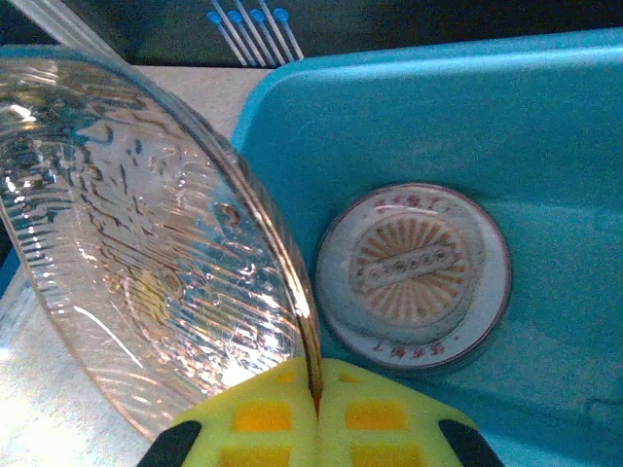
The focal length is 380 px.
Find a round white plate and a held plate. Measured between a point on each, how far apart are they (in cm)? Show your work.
Round white plate: pixel (414, 277), depth ≈ 35.2 cm
Held plate: pixel (145, 224), depth ≈ 12.4 cm
Gap in the image plane ≈ 15.4 cm
Depth gap = 35.2 − 12.4 = 22.8 cm
Total distance = √(gap in the image plane² + depth gap²) = √(15.4² + 22.8²) = 27.5 cm
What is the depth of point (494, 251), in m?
0.326
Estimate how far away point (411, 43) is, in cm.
42.8
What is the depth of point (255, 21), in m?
0.488
